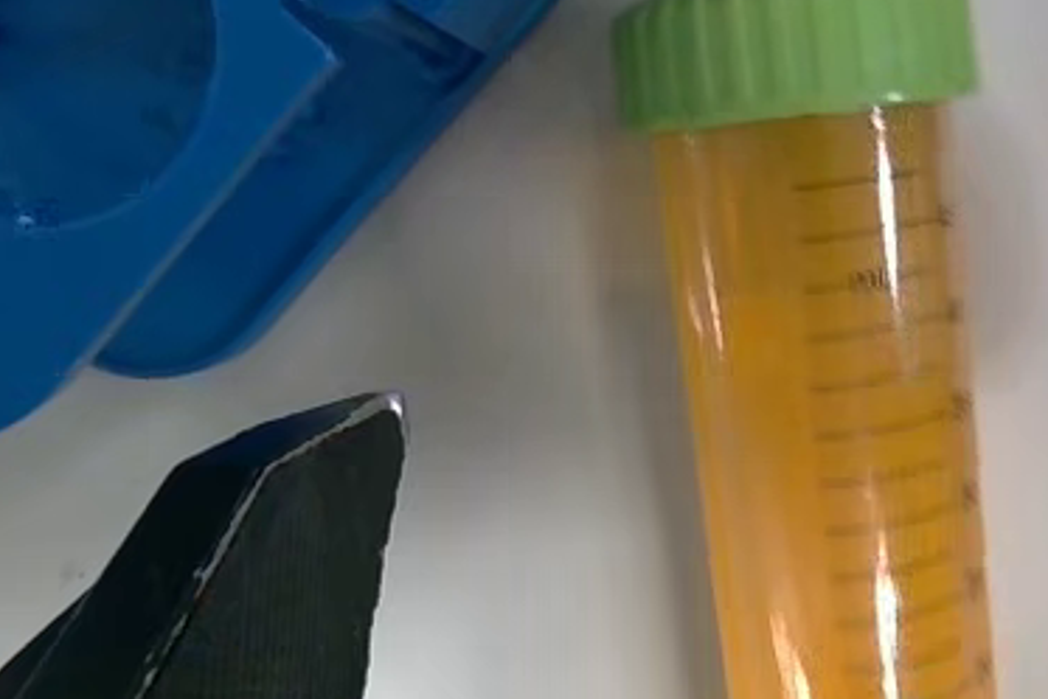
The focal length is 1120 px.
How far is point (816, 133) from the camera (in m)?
0.105
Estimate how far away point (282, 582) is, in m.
0.075
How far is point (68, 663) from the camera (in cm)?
6.1
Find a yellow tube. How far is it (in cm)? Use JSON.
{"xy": [844, 588], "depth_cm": 11.2}
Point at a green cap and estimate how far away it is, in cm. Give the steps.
Position in the image: (793, 40)
Edge pixels: (613, 65), (970, 25)
Size in pixels = sqrt((970 - 613)^2 + (65 - 25)^2) = 359 px
Actual size: about 3.5 cm
Distance = focal length * actual size / size in pixels = 1120 * 3.5 / 359 = 10.9 cm
